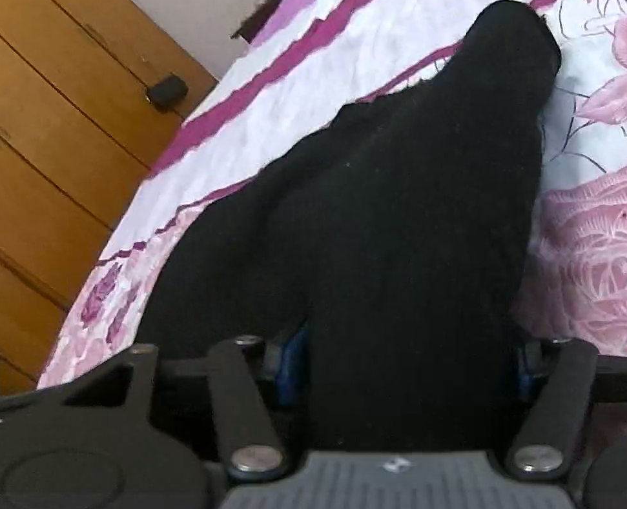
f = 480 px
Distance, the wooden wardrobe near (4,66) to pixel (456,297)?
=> 2538 millimeters
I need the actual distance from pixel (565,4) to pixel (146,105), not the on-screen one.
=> 2544 millimeters
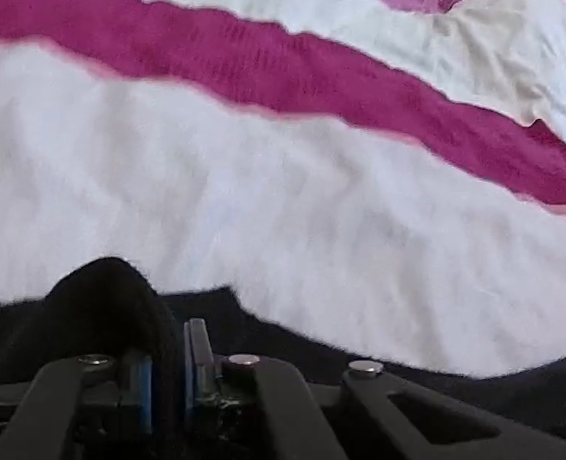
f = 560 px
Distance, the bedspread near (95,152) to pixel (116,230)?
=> 51 millimeters
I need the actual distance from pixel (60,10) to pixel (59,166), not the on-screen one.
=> 216 millimeters
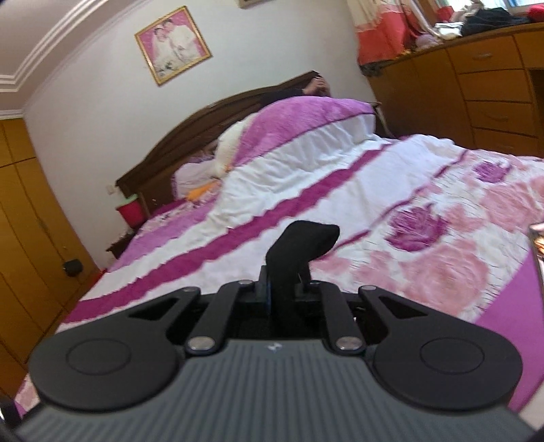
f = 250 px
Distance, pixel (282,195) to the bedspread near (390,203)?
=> 443 millimeters
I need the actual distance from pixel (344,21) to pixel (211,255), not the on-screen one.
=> 2465 millimeters
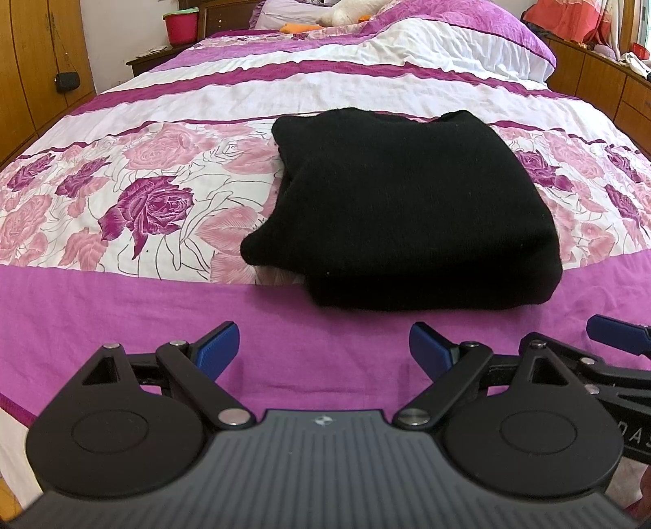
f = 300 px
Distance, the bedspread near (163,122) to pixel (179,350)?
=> 415 millimeters
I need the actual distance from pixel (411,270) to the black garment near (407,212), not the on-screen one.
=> 35 millimeters
